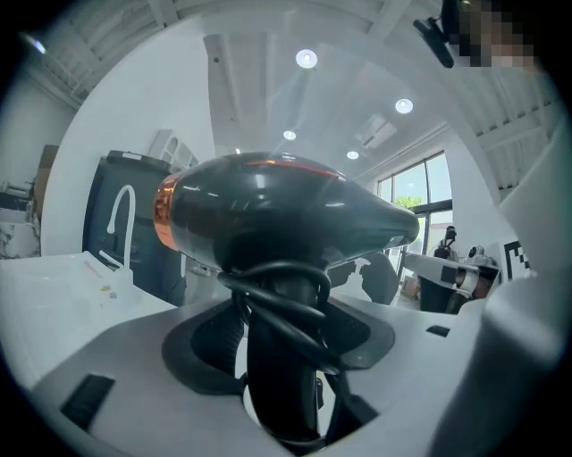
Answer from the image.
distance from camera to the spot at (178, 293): 80.0 centimetres
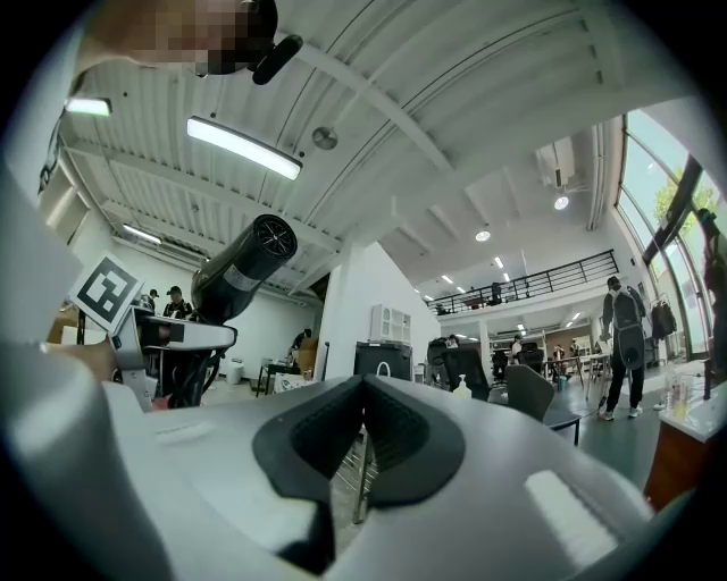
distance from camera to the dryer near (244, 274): 14.8 centimetres
